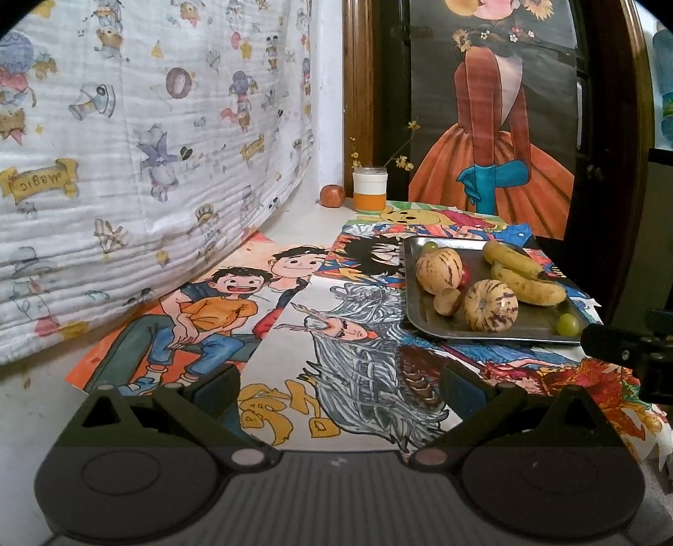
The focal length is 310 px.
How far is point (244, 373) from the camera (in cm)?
20.6
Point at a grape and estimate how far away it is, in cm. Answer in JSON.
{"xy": [568, 325], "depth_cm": 24.8}
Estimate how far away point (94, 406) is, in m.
0.064
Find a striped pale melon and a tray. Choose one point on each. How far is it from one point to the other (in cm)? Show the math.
Striped pale melon: pixel (440, 268), depth ≈ 31.9 cm
Tray: pixel (536, 323), depth ≈ 28.6 cm
Difference in the image plane ≈ 12.0 cm
Depth difference = 31.9 - 28.6 = 3.3 cm
Straight-line distance = √(difference in the image plane² + depth difference²) = √(12.0² + 3.3²) = 12.4 cm
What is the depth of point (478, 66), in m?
0.743
